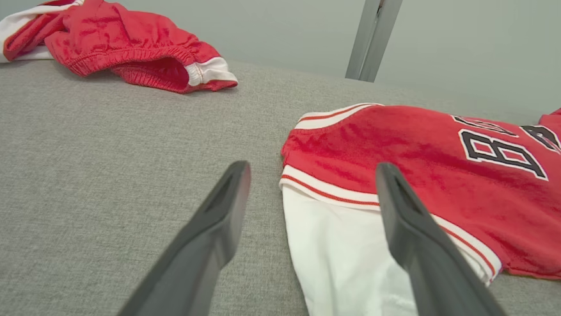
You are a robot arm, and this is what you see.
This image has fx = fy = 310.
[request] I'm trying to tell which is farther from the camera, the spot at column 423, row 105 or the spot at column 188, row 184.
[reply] The spot at column 423, row 105.
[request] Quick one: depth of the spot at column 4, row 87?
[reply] 30.8 cm.
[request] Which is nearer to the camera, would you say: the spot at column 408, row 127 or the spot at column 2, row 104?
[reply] The spot at column 408, row 127.
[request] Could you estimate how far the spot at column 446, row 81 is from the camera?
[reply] 73.5 cm.
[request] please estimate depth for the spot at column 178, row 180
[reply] 23.0 cm.
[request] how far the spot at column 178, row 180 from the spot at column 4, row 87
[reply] 22.4 cm.
